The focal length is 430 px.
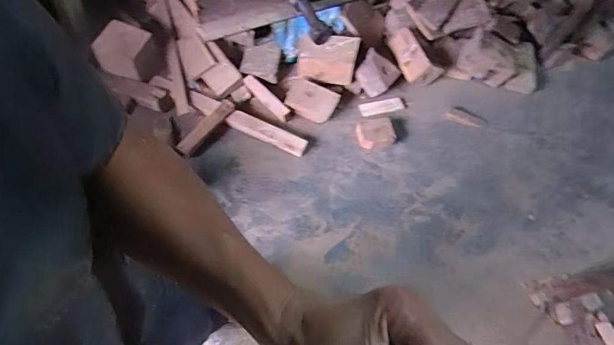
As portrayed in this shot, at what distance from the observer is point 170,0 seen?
2025 millimetres

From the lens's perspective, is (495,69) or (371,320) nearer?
(371,320)

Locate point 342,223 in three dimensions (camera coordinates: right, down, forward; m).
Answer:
(0.122, 0.181, 1.505)

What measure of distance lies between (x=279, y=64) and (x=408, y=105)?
0.543 m

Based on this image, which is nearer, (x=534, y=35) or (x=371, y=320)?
(x=371, y=320)

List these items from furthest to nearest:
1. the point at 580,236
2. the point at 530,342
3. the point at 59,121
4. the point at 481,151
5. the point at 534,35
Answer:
1. the point at 534,35
2. the point at 481,151
3. the point at 580,236
4. the point at 530,342
5. the point at 59,121

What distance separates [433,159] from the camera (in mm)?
1641

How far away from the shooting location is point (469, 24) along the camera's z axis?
189.3 cm

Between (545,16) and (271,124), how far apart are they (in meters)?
1.320

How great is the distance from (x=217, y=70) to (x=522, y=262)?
133.2 cm

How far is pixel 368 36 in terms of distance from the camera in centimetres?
194.9

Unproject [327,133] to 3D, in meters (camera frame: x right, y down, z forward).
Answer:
(0.073, -0.148, 1.656)

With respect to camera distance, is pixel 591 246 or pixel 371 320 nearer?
pixel 371 320

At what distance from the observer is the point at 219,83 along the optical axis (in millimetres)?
1720

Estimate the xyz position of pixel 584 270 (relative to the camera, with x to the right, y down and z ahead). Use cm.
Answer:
(90.6, 32.5, 143.8)

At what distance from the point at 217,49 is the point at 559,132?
1378 mm

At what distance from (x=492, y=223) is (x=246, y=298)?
1436 mm

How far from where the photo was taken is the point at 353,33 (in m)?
1.857

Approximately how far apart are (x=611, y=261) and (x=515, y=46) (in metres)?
0.930

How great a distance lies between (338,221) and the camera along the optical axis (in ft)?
4.949

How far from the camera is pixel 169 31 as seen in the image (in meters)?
1.824

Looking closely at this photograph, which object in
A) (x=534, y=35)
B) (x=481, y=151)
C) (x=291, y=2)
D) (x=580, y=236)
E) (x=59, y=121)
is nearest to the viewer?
(x=59, y=121)

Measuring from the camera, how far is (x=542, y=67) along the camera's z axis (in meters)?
1.837
